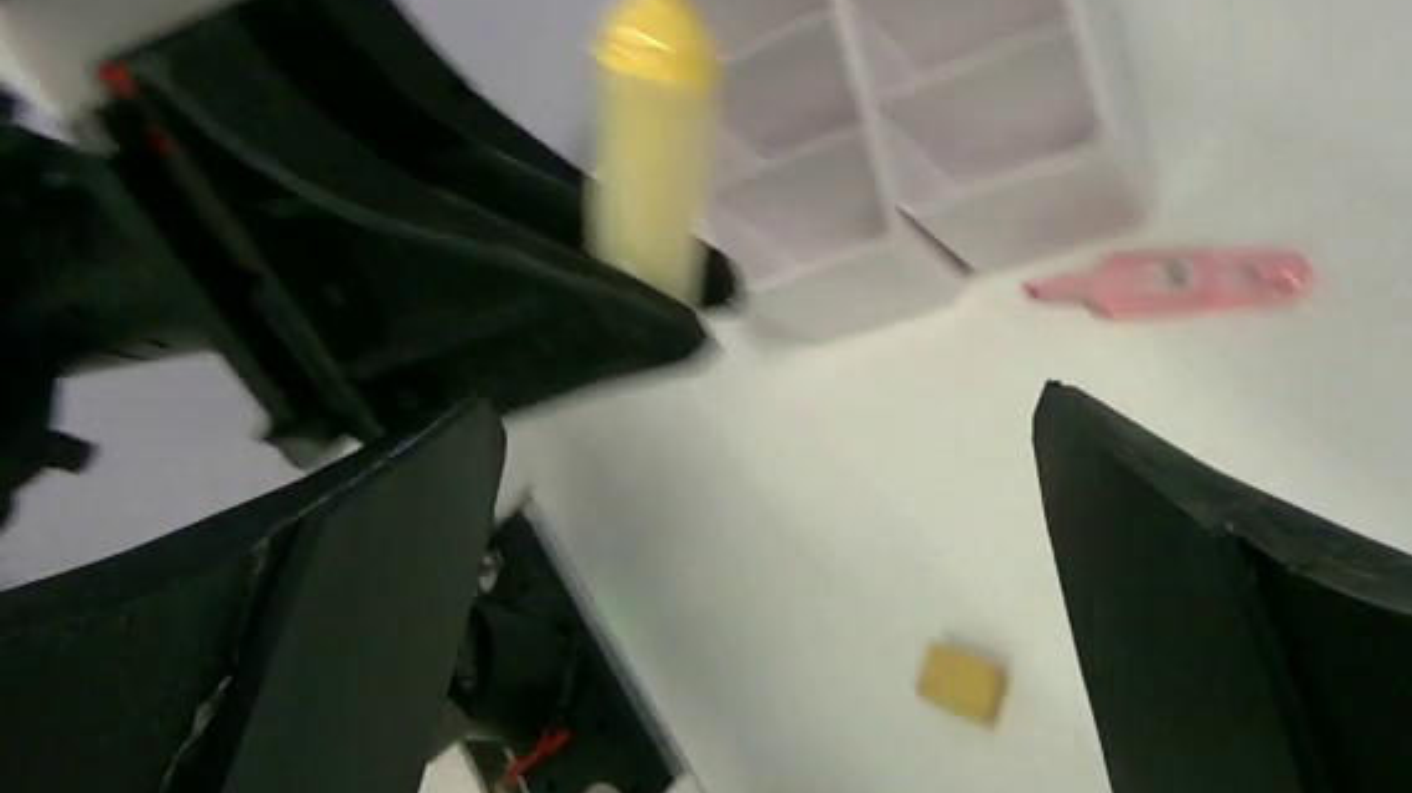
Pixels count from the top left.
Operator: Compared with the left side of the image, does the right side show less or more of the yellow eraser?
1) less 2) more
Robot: 2) more
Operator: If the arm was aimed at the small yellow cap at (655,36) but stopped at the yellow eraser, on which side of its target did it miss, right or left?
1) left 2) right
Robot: 2) right
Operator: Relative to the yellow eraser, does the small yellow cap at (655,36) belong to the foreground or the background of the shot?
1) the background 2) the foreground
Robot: 2) the foreground
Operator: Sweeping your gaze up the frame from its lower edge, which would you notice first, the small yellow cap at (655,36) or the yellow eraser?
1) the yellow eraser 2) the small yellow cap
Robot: 1) the yellow eraser
